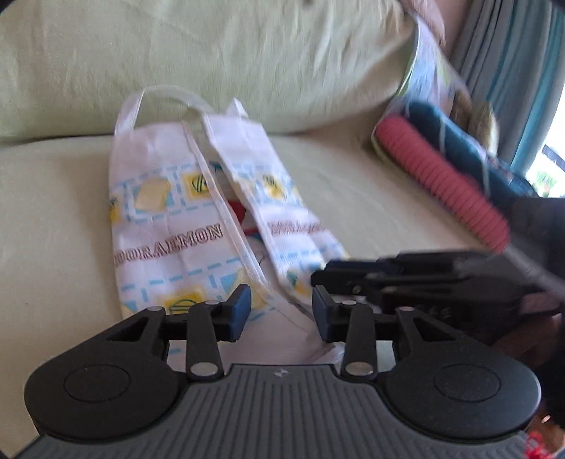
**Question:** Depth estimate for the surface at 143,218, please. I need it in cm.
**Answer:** 16.0

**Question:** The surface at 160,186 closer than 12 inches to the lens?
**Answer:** Yes.

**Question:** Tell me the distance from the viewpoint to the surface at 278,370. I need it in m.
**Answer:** 0.061

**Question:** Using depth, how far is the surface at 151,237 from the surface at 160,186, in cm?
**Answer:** 4.0

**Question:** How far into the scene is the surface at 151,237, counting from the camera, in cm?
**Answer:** 15.5

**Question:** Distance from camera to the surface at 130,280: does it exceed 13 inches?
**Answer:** No.

